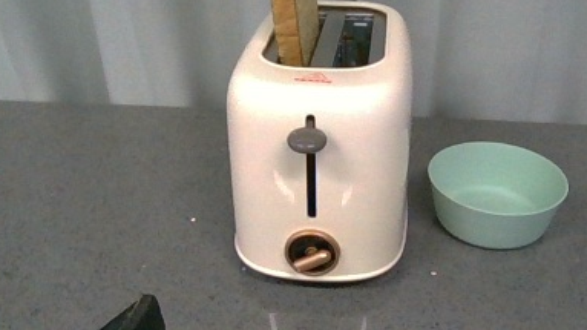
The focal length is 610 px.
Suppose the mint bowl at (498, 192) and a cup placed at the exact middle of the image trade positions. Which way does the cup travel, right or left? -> right
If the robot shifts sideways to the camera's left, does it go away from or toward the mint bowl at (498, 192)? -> away from
